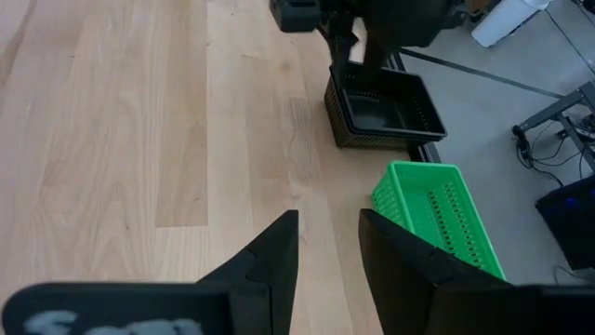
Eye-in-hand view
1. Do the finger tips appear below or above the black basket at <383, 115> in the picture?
Below.
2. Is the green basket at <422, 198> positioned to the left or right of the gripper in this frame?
right
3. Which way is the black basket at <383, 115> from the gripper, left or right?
right
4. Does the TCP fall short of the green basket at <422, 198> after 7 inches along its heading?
Yes.
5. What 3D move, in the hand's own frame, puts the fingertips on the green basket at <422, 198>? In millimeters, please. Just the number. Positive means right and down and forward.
[158, 126, 275]
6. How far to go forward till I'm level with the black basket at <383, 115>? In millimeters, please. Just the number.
370
